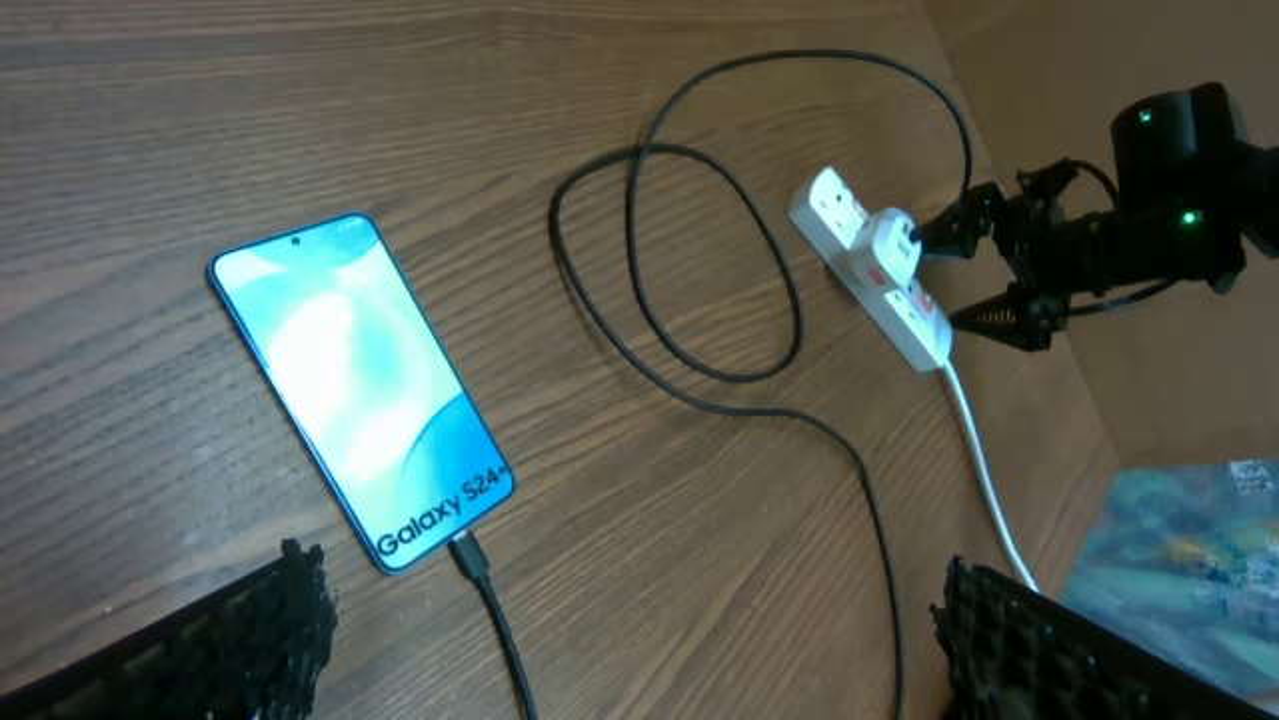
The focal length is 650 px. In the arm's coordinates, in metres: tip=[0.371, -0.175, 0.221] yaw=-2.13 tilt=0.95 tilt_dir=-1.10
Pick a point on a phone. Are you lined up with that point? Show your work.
Phone: at (312, 287)
Going straight down, the gripper lands at: (316, 574)
Error right in the image ≈ -0.022 m
Error up in the image ≈ 0.123 m
Image right, in the arm's axes = (cos(yaw), sin(yaw)) = (cos(-2.13), sin(-2.13)) = (-0.531, -0.848)
Image up, in the arm's axes = (-sin(yaw), cos(yaw)) = (0.848, -0.531)
Move = error right * image right + error up * image up = -0.022 * (-0.531, -0.848) + 0.123 * (0.848, -0.531) = (0.116, -0.047) m
New position = tip + move = (0.371, -0.175) + (0.116, -0.047) = (0.487, -0.222) m
Length of the move = sqrt(0.116^2 + (-0.047)^2) = 0.125 m
Lined up (within 0.02 m)? 0.125 >= 0.02, so no
